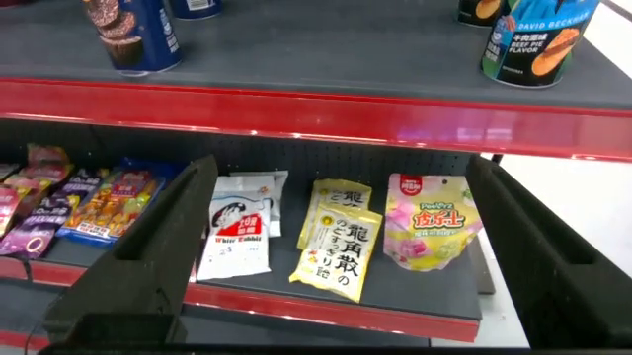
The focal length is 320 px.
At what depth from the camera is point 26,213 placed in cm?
73.7

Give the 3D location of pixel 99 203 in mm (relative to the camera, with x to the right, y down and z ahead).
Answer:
(-478, 54, 711)

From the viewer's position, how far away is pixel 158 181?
0.75m

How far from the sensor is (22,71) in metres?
0.32

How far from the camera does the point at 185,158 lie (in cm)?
79.8

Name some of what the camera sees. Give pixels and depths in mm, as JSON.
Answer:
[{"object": "pink-and-yellow packet", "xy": [434, 222], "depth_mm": 535}, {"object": "white packet", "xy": [237, 237], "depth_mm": 633}, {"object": "yellow packet", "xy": [340, 242], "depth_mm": 632}]

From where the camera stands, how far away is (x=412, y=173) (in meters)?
0.72

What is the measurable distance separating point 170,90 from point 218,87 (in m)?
0.04

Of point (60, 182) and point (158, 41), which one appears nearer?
point (158, 41)

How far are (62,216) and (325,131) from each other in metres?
0.73

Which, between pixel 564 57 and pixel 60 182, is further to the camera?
pixel 60 182

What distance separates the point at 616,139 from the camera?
253 mm

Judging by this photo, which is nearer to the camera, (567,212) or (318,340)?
(318,340)

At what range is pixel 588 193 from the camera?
1.41 m

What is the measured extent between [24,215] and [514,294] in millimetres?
964

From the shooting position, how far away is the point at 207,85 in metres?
0.29

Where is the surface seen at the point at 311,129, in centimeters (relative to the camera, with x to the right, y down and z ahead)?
(-0.4, -4.3, 27.9)

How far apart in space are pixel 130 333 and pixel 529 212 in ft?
0.35
